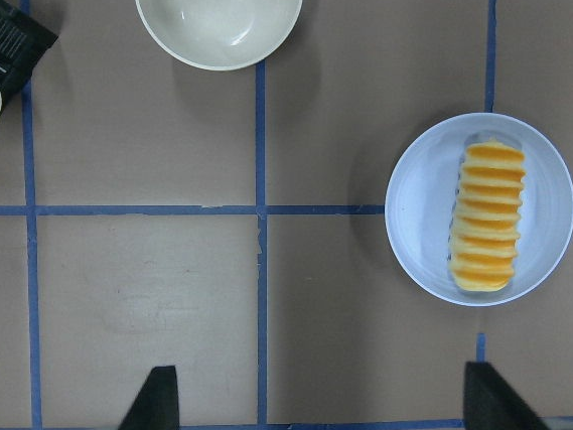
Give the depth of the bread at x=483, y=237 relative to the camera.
0.461 m, roughly.
